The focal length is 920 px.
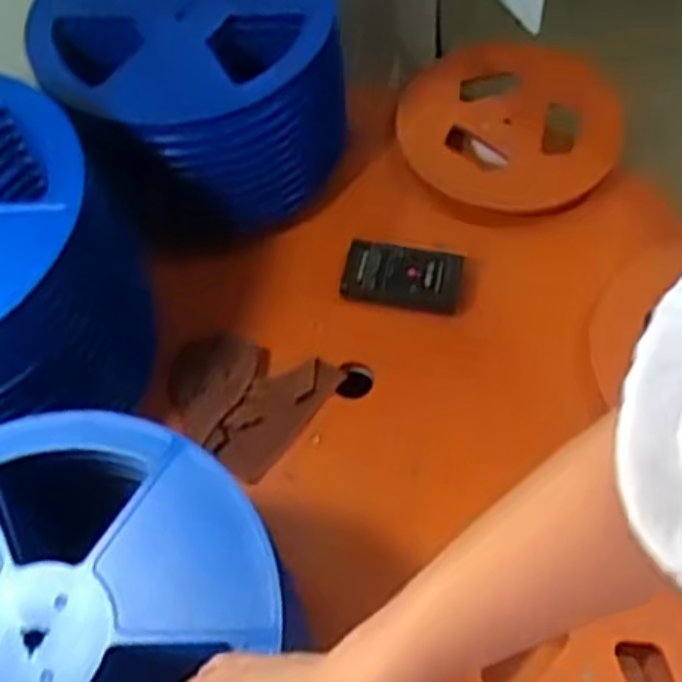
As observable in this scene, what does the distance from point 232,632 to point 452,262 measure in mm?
496

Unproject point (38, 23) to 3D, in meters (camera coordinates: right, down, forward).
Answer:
(-0.298, -0.314, 0.911)

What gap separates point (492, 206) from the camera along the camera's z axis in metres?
1.013

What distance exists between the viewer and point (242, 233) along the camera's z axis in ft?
3.162

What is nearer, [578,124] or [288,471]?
[288,471]

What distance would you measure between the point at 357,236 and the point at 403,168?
0.094m

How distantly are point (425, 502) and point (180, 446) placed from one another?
29.6 cm

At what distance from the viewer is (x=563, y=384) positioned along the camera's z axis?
918 mm

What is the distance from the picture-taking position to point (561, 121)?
1004 mm

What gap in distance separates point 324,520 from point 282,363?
174mm

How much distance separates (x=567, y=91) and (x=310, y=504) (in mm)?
560

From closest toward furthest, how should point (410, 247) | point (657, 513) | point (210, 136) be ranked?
point (657, 513), point (210, 136), point (410, 247)

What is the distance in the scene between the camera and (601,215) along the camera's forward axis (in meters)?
0.976

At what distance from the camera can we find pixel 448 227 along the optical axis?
102.3 cm

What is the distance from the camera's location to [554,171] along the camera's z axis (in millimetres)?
1010

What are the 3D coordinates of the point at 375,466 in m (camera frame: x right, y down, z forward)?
(0.034, 0.120, 0.898)

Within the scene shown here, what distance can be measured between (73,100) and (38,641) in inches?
19.07

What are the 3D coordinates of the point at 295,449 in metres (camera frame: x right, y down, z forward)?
(-0.044, 0.106, 0.917)

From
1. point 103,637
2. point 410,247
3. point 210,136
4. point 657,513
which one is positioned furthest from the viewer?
point 410,247

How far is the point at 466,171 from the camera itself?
102.9 centimetres

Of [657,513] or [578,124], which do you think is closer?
[657,513]

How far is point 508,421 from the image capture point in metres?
0.905

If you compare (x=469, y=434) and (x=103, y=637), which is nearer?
(x=103, y=637)
